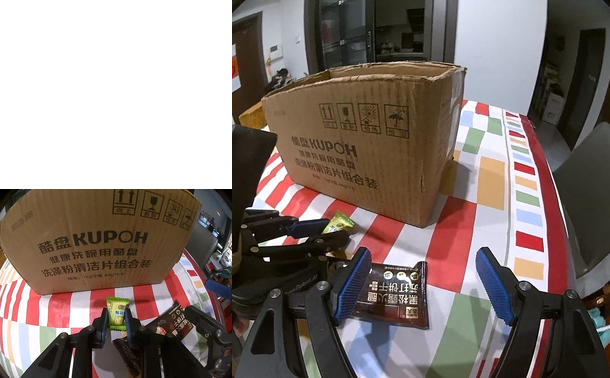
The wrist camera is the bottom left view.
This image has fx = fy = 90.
- Is point [163, 234] more remote from the camera than point [51, 339]? Yes or no?
- no
- Range to the candy wrapper near [117, 313]?
- approx. 4.5 in
- What is the depth value of point [82, 232]?
- approx. 2.5 in
- How far would I have to move to get from the candy wrapper near [117, 313] to point [131, 261] in a straight line?
- approx. 2.6 in
- Depth estimate for point [131, 261], please.
- approx. 3.9 in
- What's the as-the-crow-flies distance from point [67, 252] to point [82, 232]?
- approx. 1.0 in
- How much distance separates the camera from point [97, 238]?
- approx. 2.8 in
- What distance is point [141, 328] from the camera at?
- approx. 3.0 in
